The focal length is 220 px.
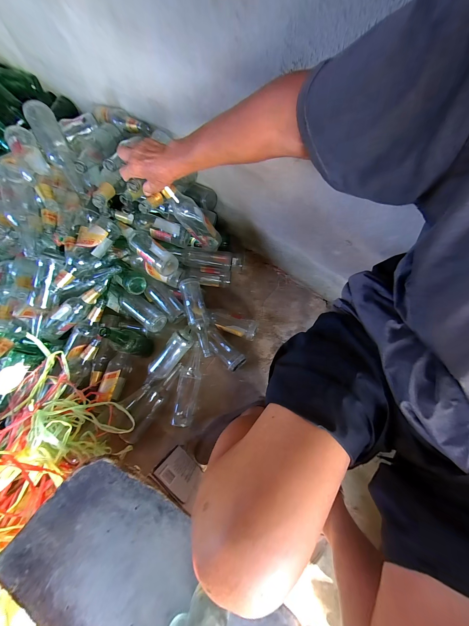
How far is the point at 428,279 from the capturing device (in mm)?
232

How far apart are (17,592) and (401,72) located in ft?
3.098

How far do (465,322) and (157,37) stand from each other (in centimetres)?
73.6

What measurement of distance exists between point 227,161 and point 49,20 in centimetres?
78.7

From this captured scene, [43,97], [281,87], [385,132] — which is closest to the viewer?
[385,132]

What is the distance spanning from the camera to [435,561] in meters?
0.267

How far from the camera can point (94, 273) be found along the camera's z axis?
0.682 meters

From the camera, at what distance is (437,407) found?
0.254m

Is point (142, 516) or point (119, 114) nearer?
point (142, 516)

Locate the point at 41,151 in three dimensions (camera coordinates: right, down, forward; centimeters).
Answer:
(-55.2, -46.3, 62.4)

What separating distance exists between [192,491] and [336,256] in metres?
0.717

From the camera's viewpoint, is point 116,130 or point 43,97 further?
point 43,97

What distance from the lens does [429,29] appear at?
15.2 centimetres

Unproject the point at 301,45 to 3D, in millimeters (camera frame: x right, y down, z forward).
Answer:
(98, -390, 318)

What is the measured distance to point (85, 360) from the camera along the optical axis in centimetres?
69.5

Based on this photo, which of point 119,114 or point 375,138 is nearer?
point 375,138

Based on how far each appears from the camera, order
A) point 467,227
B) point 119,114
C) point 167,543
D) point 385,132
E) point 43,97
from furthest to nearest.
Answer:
point 43,97 > point 119,114 > point 167,543 > point 385,132 > point 467,227

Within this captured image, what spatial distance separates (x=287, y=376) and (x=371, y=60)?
342 mm

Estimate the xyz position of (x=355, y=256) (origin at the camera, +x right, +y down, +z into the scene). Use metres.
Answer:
(0.318, -0.147, 0.573)

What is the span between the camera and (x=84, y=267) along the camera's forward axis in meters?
0.648

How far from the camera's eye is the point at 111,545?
1.427ft

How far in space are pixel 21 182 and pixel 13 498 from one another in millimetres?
895

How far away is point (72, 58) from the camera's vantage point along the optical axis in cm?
67.7
